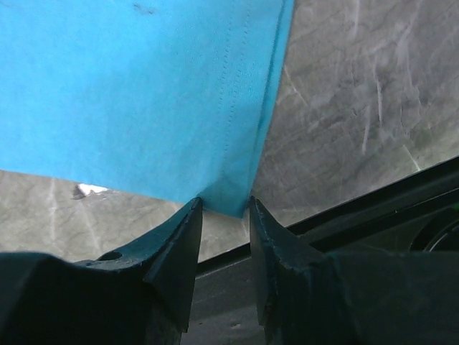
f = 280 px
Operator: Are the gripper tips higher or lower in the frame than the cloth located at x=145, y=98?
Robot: lower
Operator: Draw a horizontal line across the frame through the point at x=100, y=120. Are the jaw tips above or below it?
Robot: below
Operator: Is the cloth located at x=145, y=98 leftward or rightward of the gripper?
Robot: left
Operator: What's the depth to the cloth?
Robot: 0.128 meters
